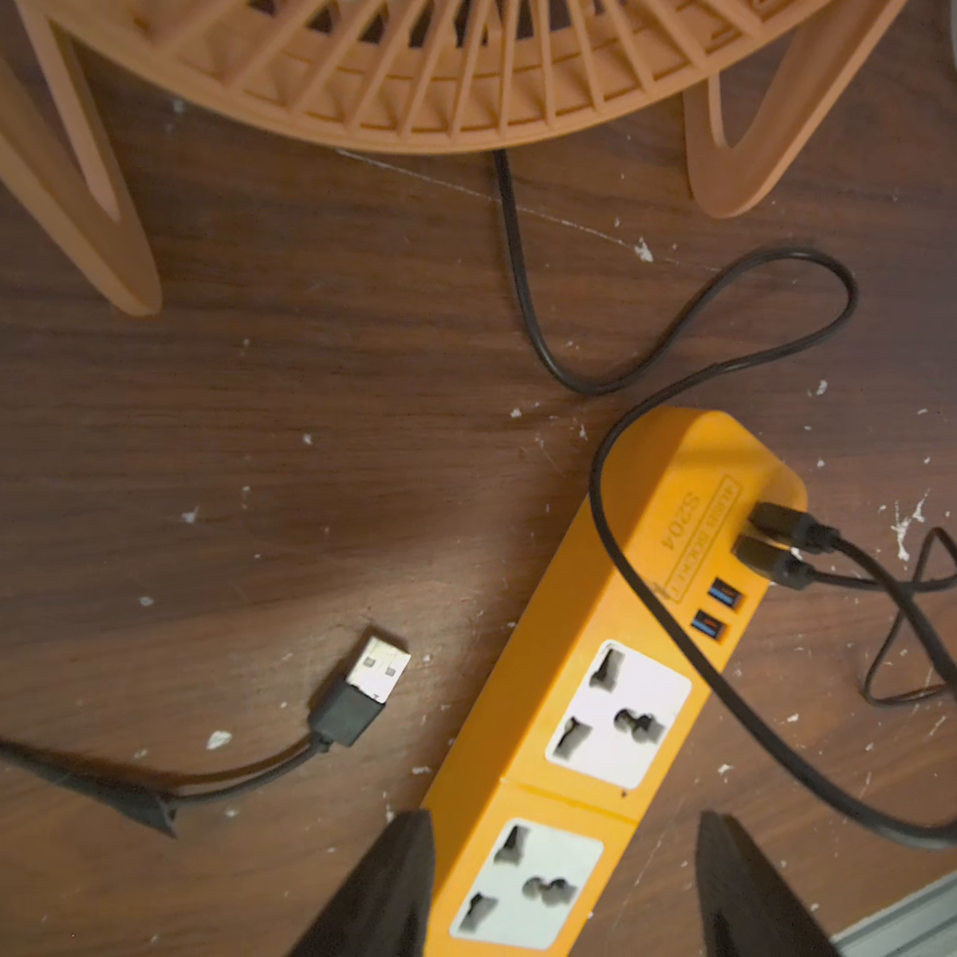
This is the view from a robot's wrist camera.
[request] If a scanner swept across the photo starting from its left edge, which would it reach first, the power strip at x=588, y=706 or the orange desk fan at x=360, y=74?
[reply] the orange desk fan
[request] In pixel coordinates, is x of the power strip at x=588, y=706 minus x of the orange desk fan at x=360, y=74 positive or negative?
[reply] positive
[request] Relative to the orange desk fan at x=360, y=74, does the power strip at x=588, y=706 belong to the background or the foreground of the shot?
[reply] the background
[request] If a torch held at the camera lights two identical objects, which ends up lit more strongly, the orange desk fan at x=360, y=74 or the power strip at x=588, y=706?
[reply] the orange desk fan
